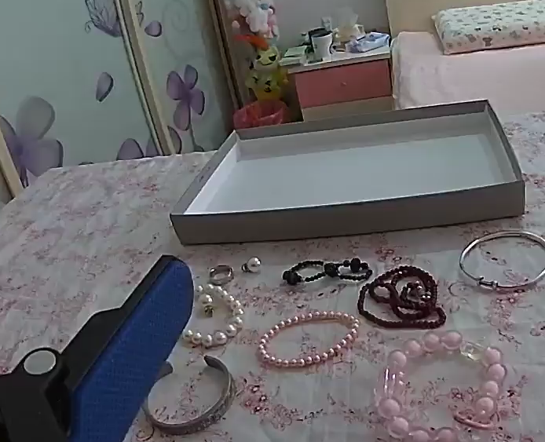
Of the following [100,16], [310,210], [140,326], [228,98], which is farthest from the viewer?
[228,98]

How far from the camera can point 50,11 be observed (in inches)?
49.56

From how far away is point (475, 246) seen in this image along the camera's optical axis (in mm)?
364

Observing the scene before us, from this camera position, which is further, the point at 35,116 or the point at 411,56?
the point at 411,56

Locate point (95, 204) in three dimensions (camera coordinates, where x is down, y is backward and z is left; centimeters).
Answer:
(-1.2, -62.0, 23.8)

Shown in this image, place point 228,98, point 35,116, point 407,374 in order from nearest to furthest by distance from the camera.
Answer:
1. point 407,374
2. point 35,116
3. point 228,98

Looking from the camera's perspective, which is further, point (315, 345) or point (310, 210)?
point (310, 210)

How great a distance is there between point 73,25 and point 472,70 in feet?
4.57

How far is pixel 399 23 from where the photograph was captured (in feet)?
7.00

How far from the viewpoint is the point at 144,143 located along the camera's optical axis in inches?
69.97

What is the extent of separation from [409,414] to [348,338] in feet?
0.24

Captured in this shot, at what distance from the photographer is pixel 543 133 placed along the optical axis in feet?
1.59

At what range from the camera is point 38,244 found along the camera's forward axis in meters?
0.56

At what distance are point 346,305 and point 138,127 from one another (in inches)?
60.67

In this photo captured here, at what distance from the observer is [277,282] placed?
1.314 ft

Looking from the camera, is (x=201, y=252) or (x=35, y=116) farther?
(x=35, y=116)

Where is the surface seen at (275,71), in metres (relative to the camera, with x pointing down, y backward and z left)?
(-0.710, -2.252, -0.001)

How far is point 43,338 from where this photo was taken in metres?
0.40

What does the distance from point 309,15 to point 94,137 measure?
135.8 cm

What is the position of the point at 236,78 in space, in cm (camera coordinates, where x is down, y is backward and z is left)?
(-75.7, -256.2, 20.9)

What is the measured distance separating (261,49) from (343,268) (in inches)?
81.34

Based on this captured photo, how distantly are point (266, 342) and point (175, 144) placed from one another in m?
1.70

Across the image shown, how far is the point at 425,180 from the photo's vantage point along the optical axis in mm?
468
